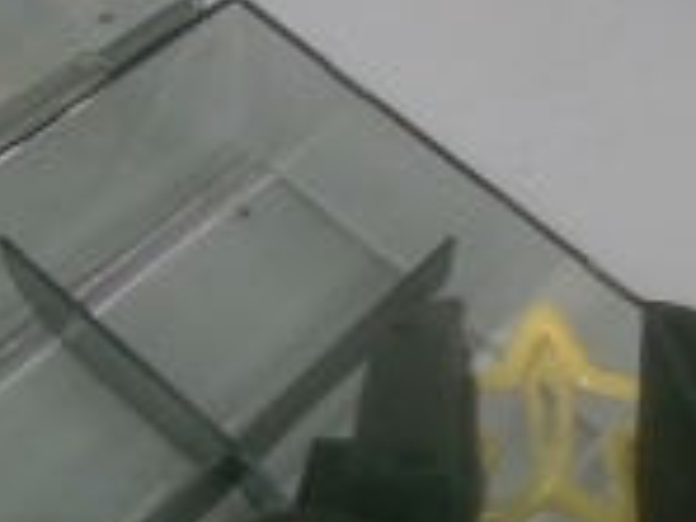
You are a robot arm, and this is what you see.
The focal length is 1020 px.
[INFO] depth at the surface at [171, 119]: 215 mm
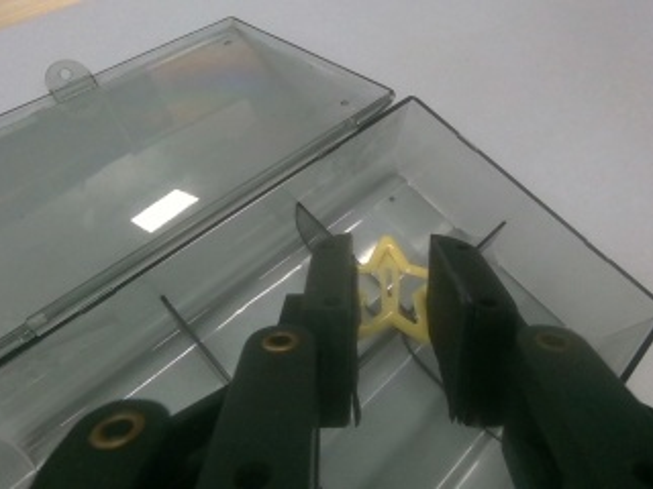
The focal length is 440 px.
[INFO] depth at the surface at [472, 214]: 187 mm
